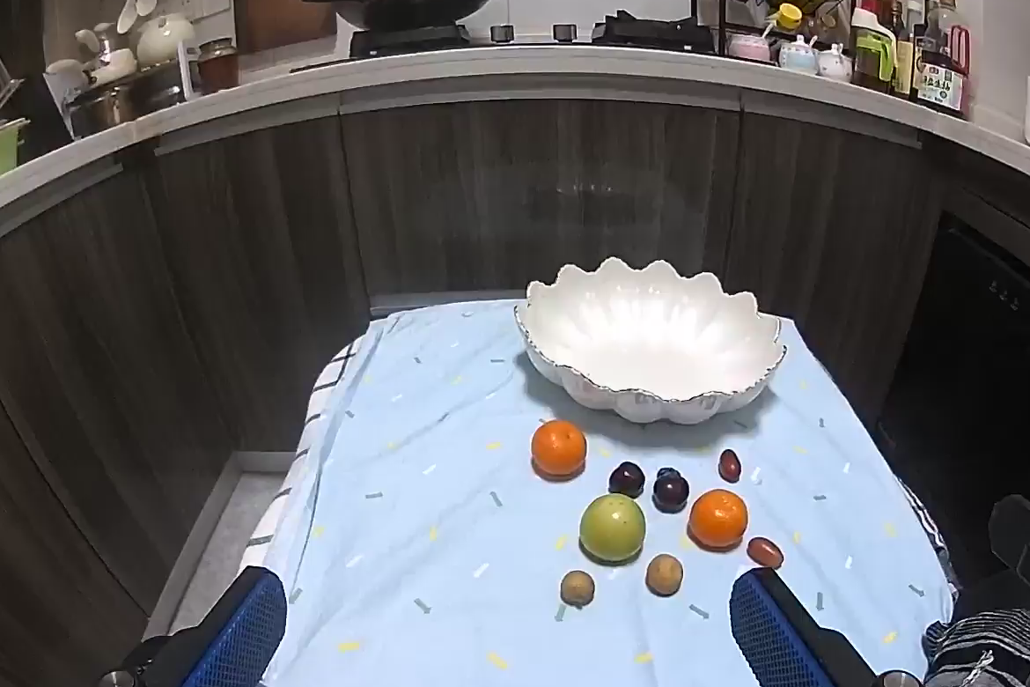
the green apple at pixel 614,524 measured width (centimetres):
5
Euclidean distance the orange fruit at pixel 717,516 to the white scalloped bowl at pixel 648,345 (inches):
11
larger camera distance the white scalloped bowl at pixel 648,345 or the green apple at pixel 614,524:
white scalloped bowl
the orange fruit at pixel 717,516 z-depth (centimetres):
37
